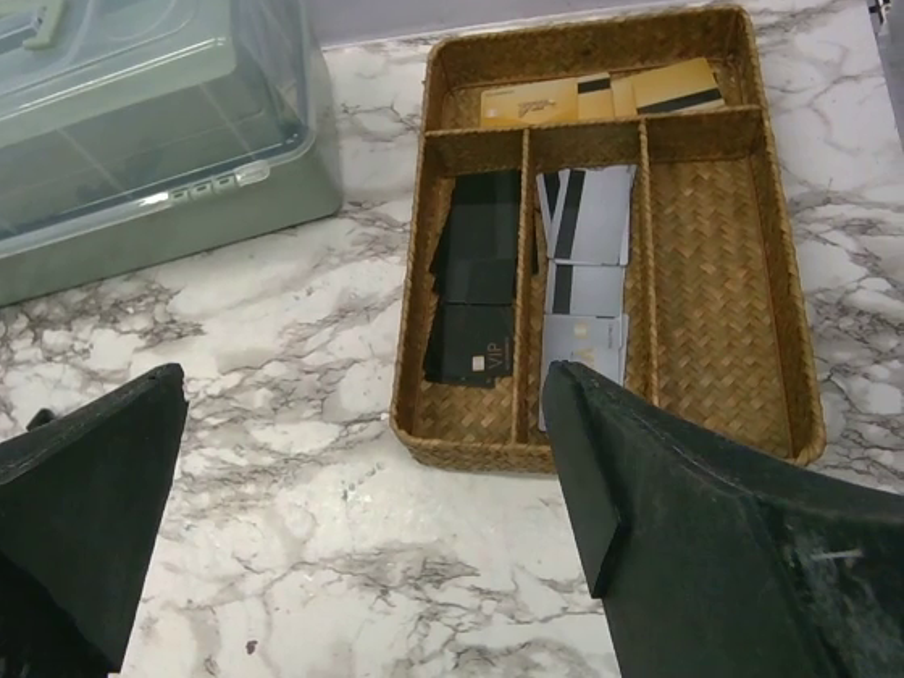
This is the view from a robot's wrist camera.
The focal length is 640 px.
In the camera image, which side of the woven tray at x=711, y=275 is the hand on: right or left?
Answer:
left
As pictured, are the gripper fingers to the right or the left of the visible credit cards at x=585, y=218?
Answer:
left
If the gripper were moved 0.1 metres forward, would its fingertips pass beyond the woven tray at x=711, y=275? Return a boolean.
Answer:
false
